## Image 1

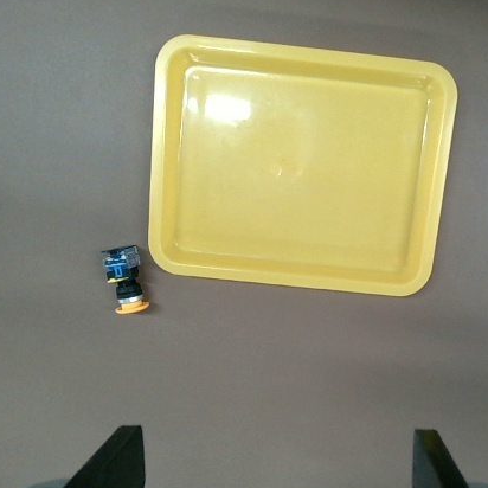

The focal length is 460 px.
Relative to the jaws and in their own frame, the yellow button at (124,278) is 20.7 centimeters left, 0.8 centimeters up and 37.9 centimeters forward.
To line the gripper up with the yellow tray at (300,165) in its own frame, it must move 14.1 centimeters up.
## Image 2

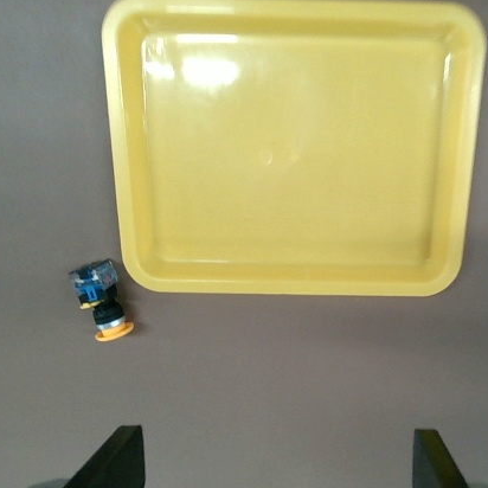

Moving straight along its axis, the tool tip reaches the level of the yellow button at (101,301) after 29.5 centimeters.
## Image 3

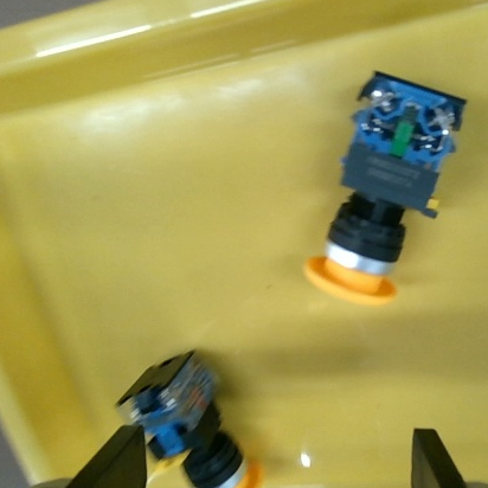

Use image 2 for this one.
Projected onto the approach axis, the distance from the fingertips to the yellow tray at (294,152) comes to 30.1 centimeters.
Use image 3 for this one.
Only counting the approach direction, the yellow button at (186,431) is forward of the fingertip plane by 4.5 centimeters.
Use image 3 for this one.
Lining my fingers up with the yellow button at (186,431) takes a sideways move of 4.7 centimeters left.
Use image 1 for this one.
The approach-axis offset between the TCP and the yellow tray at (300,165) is 39.9 centimeters.
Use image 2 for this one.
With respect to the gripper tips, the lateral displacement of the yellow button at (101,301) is 19.8 centimeters left.
